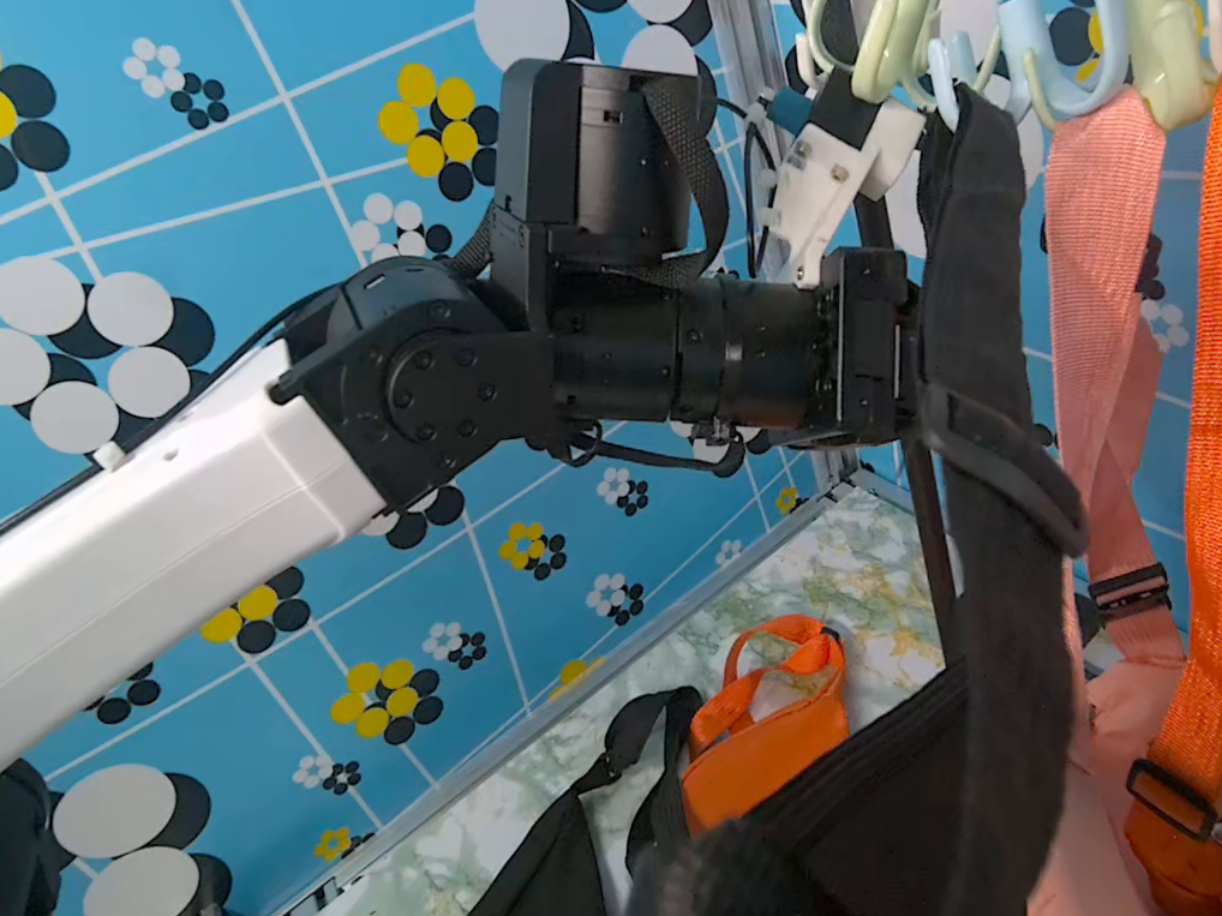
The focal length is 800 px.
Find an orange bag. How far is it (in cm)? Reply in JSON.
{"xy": [752, 755], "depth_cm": 61.1}
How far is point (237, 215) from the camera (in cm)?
57.0
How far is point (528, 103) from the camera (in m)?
0.273
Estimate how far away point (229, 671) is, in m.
0.658
